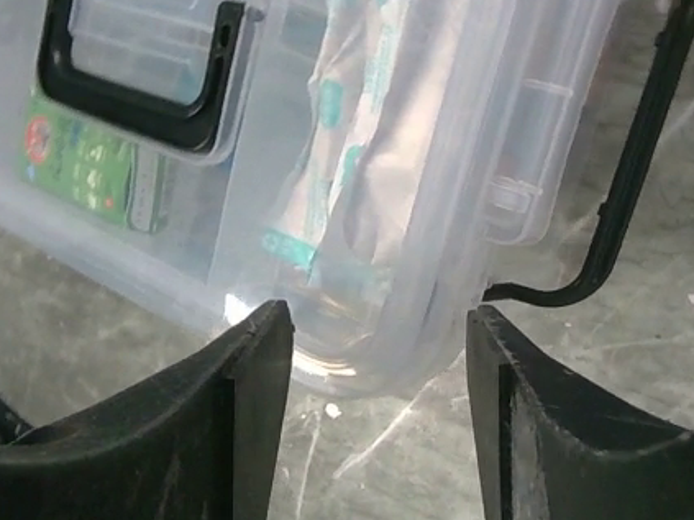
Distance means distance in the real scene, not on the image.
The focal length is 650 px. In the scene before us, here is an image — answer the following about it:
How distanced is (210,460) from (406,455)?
22.8cm

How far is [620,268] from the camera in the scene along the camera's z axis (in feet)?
0.778

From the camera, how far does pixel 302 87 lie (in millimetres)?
169

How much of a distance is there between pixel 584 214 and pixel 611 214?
0.033ft

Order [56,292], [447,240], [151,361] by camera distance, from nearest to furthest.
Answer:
[447,240] < [151,361] < [56,292]

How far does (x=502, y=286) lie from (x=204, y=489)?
200 millimetres

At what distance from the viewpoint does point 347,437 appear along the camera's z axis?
31.3 cm

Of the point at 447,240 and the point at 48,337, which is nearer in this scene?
the point at 447,240

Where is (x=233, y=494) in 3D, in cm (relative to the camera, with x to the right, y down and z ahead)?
(-1.5, 3.2, 9.2)

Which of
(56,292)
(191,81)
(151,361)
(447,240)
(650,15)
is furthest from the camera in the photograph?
(56,292)

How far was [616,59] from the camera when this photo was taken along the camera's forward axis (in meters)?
0.233

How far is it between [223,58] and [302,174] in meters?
0.040

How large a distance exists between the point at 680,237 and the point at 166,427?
0.674 feet

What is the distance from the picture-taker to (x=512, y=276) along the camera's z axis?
10.28 inches

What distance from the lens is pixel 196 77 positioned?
7.29 inches

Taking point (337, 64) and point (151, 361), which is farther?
point (151, 361)

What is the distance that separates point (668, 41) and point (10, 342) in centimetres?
44.8

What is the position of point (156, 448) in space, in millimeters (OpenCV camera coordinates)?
(-20, 20, 72)

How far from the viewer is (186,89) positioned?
0.186 metres

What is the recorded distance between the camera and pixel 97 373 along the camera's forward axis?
41.7 centimetres

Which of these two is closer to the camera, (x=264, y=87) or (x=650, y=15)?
(x=264, y=87)

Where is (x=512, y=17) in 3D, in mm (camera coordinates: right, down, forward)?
(39, -58, 149)

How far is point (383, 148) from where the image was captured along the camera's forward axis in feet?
0.535
